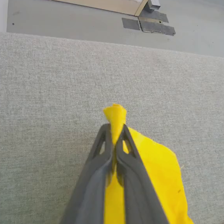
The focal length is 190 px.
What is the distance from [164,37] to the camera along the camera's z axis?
817mm

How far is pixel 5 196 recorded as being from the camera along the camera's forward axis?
0.13 metres

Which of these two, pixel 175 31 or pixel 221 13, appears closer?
pixel 175 31

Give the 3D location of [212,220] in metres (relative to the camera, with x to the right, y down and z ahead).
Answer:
(0.096, 0.104, 0.179)

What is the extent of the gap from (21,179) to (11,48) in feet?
0.40

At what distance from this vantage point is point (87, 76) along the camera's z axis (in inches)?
7.64

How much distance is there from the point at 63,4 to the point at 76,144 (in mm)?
687

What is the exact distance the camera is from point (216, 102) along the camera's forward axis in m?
0.25

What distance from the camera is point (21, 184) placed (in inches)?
5.36

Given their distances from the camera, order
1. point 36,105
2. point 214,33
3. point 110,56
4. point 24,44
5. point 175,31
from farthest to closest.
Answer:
point 214,33 > point 175,31 > point 110,56 > point 24,44 > point 36,105

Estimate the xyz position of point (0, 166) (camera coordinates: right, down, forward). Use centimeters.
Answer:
(-8.2, 4.0, 13.6)

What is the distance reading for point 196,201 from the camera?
0.18m

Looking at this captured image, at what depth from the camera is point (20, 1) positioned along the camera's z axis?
2.086 feet

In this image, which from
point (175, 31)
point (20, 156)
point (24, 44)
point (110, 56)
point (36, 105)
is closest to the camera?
point (20, 156)

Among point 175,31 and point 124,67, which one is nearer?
point 124,67

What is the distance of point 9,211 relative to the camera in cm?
12.7

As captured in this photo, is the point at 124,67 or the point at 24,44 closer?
the point at 24,44

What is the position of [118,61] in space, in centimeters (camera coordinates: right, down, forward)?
(0.7, -5.8, 21.8)

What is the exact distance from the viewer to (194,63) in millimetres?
269

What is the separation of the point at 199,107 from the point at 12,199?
0.21 meters

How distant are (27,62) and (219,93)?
0.24 meters

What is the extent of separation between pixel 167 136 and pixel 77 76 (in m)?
0.11

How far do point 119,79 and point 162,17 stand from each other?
2.543 feet
